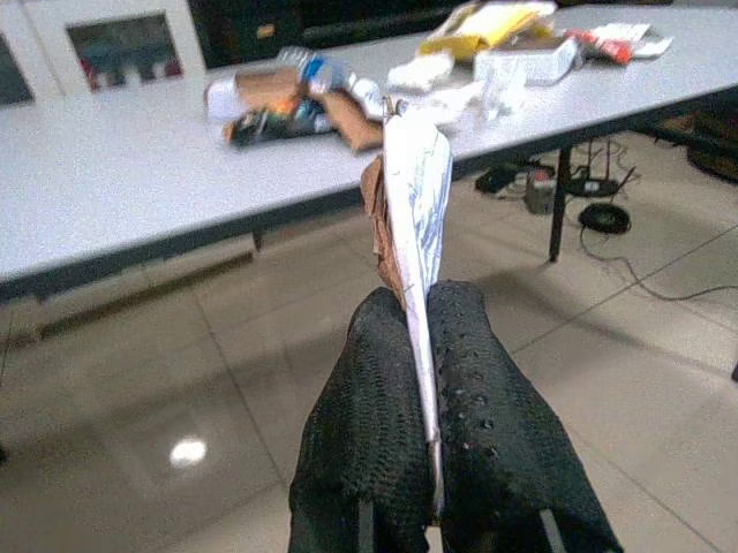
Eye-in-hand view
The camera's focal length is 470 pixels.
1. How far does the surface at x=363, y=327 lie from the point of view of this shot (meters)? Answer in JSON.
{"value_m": 0.079}
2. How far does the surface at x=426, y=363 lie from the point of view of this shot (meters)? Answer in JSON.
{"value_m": 0.070}
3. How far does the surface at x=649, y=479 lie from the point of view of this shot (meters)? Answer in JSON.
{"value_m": 0.865}
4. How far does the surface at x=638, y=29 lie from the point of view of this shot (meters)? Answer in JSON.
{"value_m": 0.657}
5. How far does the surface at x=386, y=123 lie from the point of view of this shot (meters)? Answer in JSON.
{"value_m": 0.105}
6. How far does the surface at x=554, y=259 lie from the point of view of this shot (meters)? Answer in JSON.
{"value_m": 1.440}
